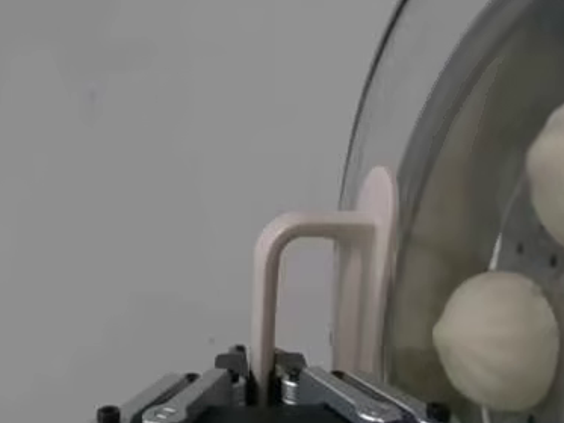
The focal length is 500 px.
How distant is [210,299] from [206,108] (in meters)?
0.185

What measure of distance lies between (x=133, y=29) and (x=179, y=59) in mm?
50

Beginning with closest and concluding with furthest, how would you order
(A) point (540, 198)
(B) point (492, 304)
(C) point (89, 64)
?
(A) point (540, 198)
(B) point (492, 304)
(C) point (89, 64)

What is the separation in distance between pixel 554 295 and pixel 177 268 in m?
0.320

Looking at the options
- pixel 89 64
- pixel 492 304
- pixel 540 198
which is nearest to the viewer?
pixel 540 198

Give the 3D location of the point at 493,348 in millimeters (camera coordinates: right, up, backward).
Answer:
(111, -72, -268)

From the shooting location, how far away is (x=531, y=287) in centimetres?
27.8

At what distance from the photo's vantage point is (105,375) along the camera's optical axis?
1.561 feet

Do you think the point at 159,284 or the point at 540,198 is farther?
the point at 159,284

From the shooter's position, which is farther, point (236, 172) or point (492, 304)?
point (236, 172)

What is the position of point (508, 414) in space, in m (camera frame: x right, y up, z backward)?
(0.131, -0.118, -0.294)

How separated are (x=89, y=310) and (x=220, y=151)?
0.201 m

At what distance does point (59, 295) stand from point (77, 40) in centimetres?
24.3

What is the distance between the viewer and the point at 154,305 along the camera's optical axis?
1.566ft

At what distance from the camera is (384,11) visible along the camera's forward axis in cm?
48.3

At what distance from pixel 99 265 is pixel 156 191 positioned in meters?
0.092

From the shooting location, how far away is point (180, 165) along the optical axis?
0.471 meters

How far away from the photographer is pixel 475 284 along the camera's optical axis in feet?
0.969

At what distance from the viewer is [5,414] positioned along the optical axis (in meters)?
0.465

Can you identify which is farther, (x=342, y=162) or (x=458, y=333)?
(x=342, y=162)

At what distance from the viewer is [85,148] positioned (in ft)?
1.504

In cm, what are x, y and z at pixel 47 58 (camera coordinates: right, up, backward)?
(-21.8, 14.3, -44.9)

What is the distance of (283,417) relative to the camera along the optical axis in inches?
6.44
